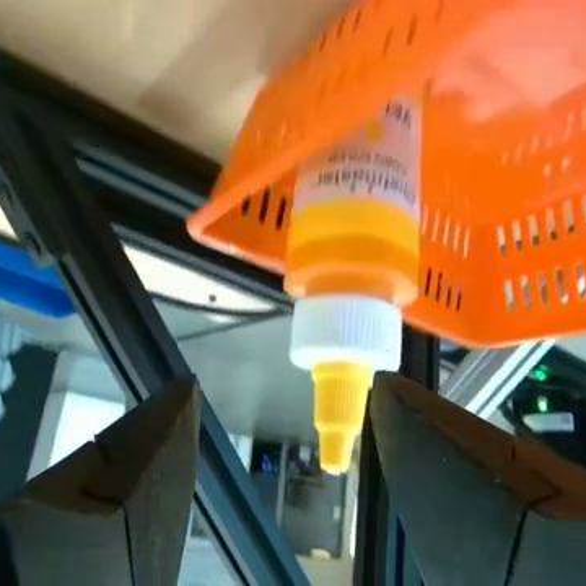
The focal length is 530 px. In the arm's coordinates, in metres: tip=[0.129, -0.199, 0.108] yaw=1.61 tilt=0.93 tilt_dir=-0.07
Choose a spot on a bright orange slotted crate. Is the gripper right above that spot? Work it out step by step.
Bright orange slotted crate: pixel (555, 196)
Where the gripper would land: (310, 138)
Error right in the picture ≈ 0.108 m
Error up in the picture ≈ -0.082 m
Picture right, in the arm's axes = (cos(yaw), sin(yaw)) = (cos(1.61), sin(1.61)) = (-0.039, 0.999)
Picture up, in the arm's axes = (-sin(yaw), cos(yaw)) = (-0.999, -0.039)
Move = error right × picture right + error up × picture up = 0.108 × (-0.039, 0.999) + (-0.082) × (-0.999, -0.039) = (0.078, 0.111) m
Goal = tip + move = (0.129, -0.199) + (0.078, 0.111) = (0.207, -0.088) m
Distance to move = √(0.078² + 0.111²) = 0.136 m
Lined up (within 0.02 m)? 0.136 ≥ 0.02, so no
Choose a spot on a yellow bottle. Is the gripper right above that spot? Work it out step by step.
Yellow bottle: pixel (352, 244)
Where the gripper would land: (310, 138)
Error right in the picture ≈ 0.015 m
Error up in the picture ≈ -0.016 m
Picture right, in the arm's axes = (cos(yaw), sin(yaw)) = (cos(1.61), sin(1.61)) = (-0.039, 0.999)
Picture up, in the arm's axes = (-sin(yaw), cos(yaw)) = (-0.999, -0.039)
Move = error right × picture right + error up × picture up = 0.015 × (-0.039, 0.999) + (-0.016) × (-0.999, -0.039) = (0.015, 0.016) m
Goal = tip + move = (0.129, -0.199) + (0.015, 0.016) = (0.144, -0.183) m
Distance to move = √(0.015² + 0.016²) = 0.022 m
Lined up (within 0.02 m)? 0.022 ≥ 0.02, so no
